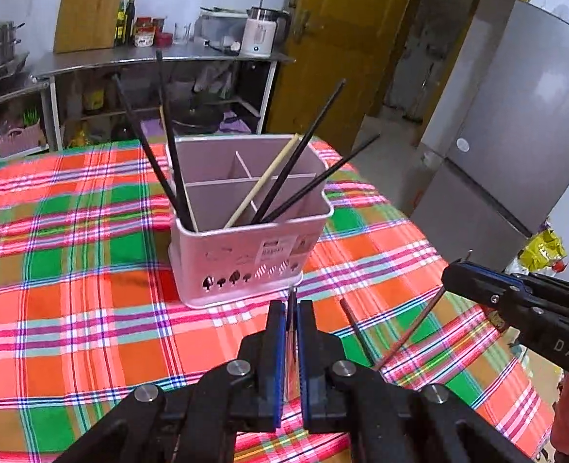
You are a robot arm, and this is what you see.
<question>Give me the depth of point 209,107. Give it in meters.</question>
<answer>It's 1.398 meters away.</answer>
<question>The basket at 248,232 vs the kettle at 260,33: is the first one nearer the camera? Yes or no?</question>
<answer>Yes</answer>
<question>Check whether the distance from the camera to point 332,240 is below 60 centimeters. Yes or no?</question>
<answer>Yes</answer>
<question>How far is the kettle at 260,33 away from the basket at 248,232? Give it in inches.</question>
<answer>About 48.8 inches apart.</answer>
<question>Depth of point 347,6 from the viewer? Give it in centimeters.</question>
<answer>Somewhere near 128.7 centimeters.</answer>
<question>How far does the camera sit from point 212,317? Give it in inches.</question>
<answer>11.4 inches or so.</answer>
